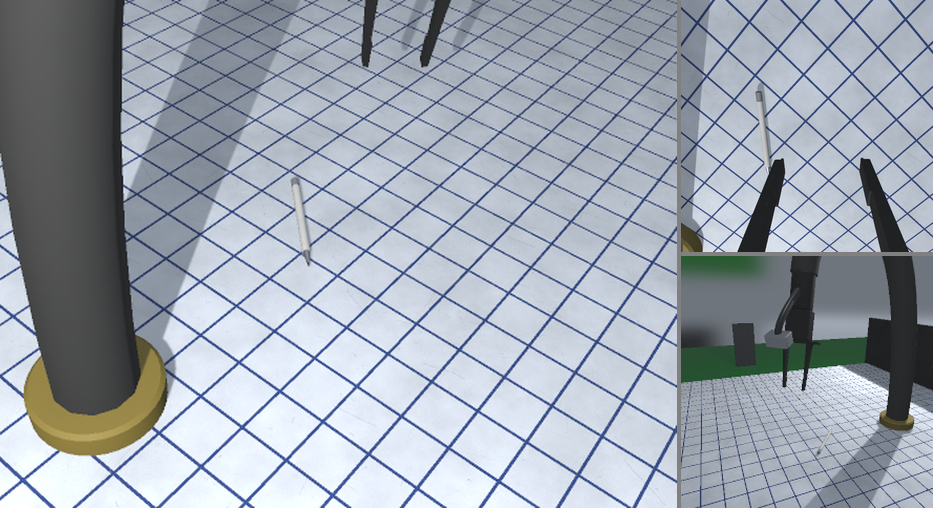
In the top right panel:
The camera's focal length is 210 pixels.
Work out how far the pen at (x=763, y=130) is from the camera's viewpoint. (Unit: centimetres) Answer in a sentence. From the viewpoint of this photo, the pen at (x=763, y=130) is 25 centimetres away.
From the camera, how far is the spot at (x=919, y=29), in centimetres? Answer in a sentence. Measured from the camera, the spot at (x=919, y=29) is 21 centimetres away.
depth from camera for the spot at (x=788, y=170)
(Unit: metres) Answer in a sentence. Measured from the camera, the spot at (x=788, y=170) is 0.27 metres away.
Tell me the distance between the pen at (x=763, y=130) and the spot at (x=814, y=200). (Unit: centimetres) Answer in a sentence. The distance of the pen at (x=763, y=130) from the spot at (x=814, y=200) is about 12 centimetres.
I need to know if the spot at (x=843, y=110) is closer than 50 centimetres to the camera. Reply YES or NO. YES
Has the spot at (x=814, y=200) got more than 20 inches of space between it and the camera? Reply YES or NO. NO
